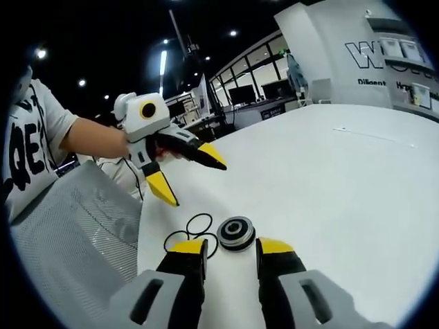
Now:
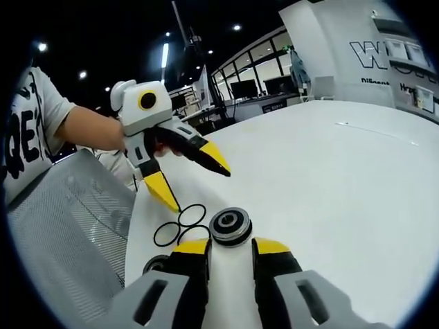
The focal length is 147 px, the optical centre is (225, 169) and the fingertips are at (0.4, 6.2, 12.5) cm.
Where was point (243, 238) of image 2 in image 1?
[248, 243]
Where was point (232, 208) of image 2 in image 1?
[237, 217]
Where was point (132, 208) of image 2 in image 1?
[139, 217]
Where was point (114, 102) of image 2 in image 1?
[118, 113]
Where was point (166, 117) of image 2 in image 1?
[165, 124]
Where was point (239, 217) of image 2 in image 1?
[243, 225]
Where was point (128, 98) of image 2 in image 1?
[130, 109]
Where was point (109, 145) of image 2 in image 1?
[112, 153]
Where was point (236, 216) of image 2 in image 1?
[241, 224]
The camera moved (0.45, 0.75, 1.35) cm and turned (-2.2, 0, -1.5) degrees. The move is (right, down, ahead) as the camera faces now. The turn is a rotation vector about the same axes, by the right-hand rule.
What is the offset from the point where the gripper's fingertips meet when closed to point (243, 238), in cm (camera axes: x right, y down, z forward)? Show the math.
Match in image 1: (248, 243)
Lens distortion: small
Corrected for the turn = (248, 243) rotated by (2.2, 0, 1.5) degrees = (246, 237)
Parallax in x = 246 - 243 = 3 px, too small to triangulate
Depth by eye ≈ 12.8 cm
Right of the camera ≈ 1.7 cm
Down from the camera ≈ 6.5 cm
From the fingertips = (right, down, depth) - fingertips = (1.7, 6.5, 12.8) - (0.4, 6.2, 12.5) = (1.3, 0.3, 0.3) cm
If I closed now, would that point be between the fingertips? yes
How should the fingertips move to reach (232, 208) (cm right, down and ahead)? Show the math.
Match in image 1: (237, 217)
Lens distortion: small
Corrected for the turn = (237, 217) rotated by (2.2, 0, 1.5) degrees = (236, 211)
Parallax in x = 236 - 232 = 4 px, too small to triangulate
Depth by eye ≈ 15.3 cm
Right of the camera = (x - centre x) × depth / focal length = (232 - 225) × 15.3 / 147 = 0.7 cm
Down from the camera = (y - centre y) × depth / focal length = (208 - 169) × 15.3 / 147 = 4.1 cm
From the fingertips = (right, down, depth) - fingertips = (0.7, 4.1, 15.3) - (0.4, 6.2, 12.5) = (0.3, -2.1, 2.8) cm
If I closed now, would that point be between the fingertips? no
